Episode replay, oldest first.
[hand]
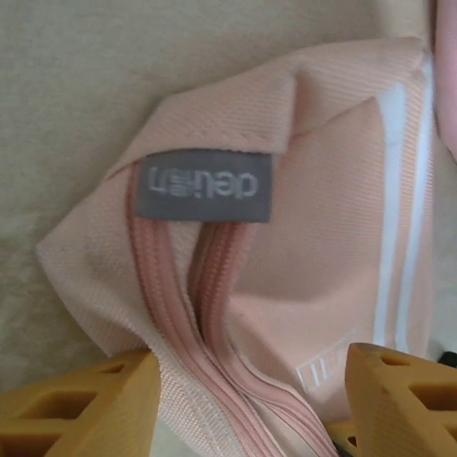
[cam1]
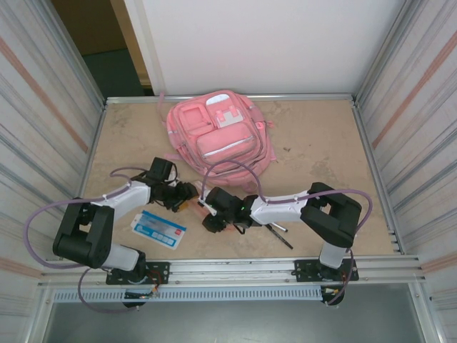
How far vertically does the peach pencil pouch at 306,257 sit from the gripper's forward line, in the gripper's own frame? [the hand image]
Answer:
Up by 1.6 centimetres.
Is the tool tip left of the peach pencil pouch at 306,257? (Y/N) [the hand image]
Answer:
Y.
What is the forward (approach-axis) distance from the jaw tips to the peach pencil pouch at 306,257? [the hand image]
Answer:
2.4 centimetres.
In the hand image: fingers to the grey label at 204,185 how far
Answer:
5.0 centimetres.
